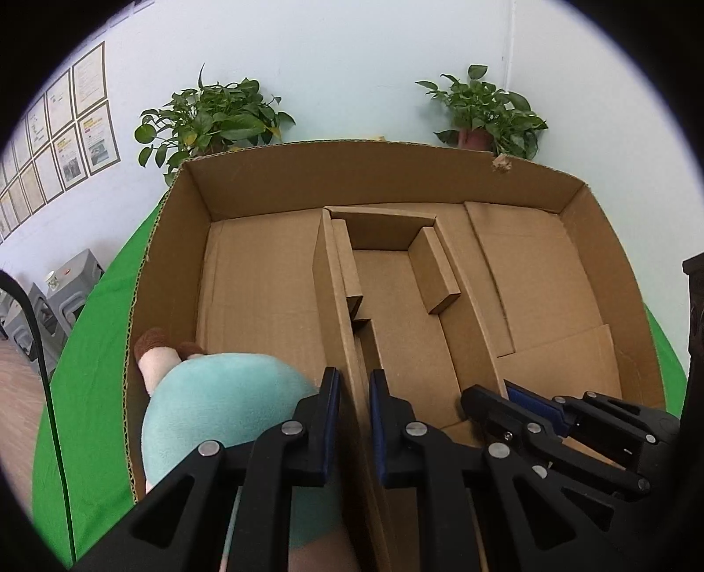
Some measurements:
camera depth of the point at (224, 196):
227 millimetres
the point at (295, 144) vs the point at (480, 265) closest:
the point at (295, 144)
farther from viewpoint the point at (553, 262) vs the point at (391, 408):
the point at (553, 262)
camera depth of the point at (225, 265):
221 millimetres
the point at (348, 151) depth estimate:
215 millimetres
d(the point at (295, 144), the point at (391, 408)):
218 millimetres
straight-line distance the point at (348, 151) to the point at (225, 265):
151 millimetres
